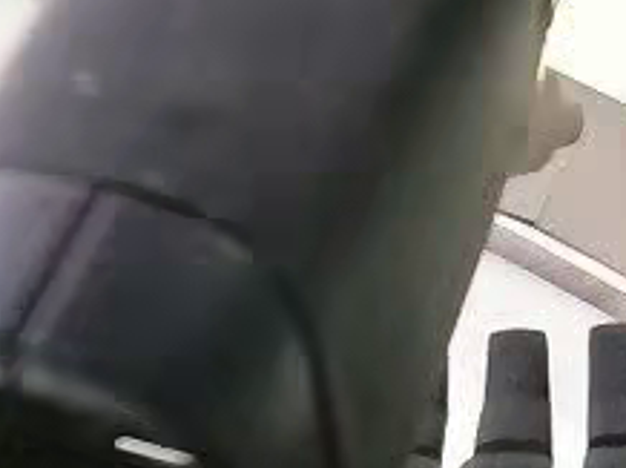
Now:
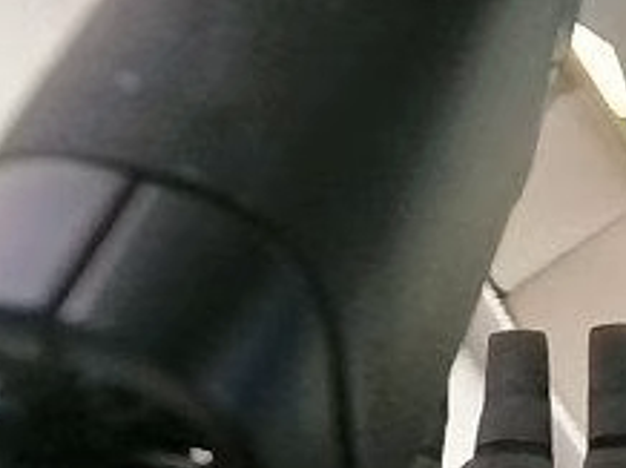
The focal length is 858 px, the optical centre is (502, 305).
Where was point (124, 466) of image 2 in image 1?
on the gripper
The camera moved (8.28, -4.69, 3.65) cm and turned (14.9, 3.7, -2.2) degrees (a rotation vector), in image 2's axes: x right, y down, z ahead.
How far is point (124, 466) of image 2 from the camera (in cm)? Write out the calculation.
Match in image 1: it moves with the camera, so can't triangulate
Estimated depth ~ 5.3 cm
